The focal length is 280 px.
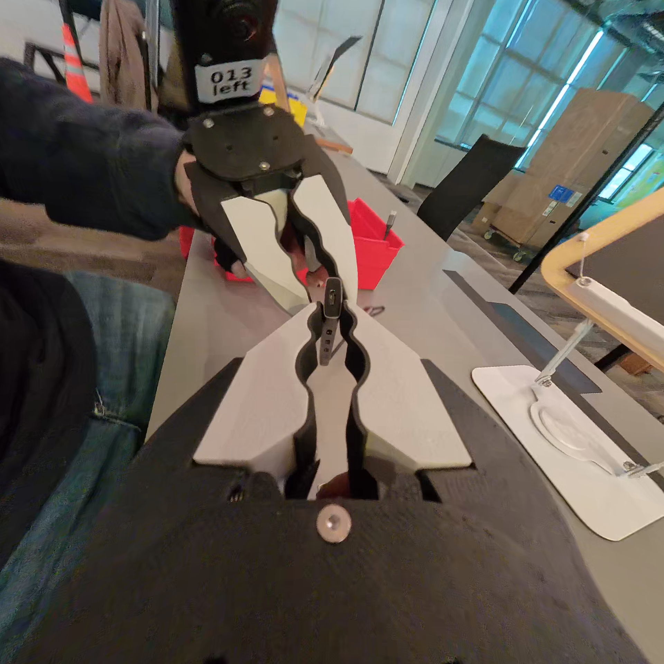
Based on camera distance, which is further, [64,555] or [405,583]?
[64,555]

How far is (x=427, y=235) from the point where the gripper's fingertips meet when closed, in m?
0.898

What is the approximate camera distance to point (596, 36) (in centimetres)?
414.6

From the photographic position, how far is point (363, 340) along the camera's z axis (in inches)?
4.07

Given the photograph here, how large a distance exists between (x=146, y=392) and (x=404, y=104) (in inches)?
225.74

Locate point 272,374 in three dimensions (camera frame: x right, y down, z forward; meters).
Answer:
(-0.019, 0.013, 0.088)

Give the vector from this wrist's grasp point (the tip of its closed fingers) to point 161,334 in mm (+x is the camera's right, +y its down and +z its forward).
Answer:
(-227, 18, 217)

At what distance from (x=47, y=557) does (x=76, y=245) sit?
1785 millimetres

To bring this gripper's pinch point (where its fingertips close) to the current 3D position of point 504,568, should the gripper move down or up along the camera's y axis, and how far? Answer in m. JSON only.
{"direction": "down", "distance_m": 0.052}

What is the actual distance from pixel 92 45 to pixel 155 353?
4501mm

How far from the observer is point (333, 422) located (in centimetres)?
29.9

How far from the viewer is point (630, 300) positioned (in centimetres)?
29.6

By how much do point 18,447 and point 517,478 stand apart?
0.314 meters

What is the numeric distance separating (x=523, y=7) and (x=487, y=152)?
16.286 feet

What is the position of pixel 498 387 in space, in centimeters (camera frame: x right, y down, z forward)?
(25.0, 8.4, 41.7)

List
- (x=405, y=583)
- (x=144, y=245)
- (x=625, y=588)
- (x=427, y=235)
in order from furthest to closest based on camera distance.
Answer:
(x=144, y=245) → (x=427, y=235) → (x=625, y=588) → (x=405, y=583)

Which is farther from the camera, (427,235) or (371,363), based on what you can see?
(427,235)

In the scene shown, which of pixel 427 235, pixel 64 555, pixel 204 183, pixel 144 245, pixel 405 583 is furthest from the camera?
pixel 144 245

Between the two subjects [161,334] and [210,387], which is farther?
[161,334]

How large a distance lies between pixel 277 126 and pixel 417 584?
231 millimetres

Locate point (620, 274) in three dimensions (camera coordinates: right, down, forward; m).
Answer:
(0.326, -0.065, 0.314)

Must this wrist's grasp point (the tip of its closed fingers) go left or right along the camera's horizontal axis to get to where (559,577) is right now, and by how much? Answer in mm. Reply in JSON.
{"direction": "right", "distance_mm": 38}

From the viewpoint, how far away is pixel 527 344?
55.4cm

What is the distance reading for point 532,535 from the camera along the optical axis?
5.2cm

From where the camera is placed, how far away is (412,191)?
4.956 meters

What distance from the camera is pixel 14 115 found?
0.231 m

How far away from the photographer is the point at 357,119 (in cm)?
444.6
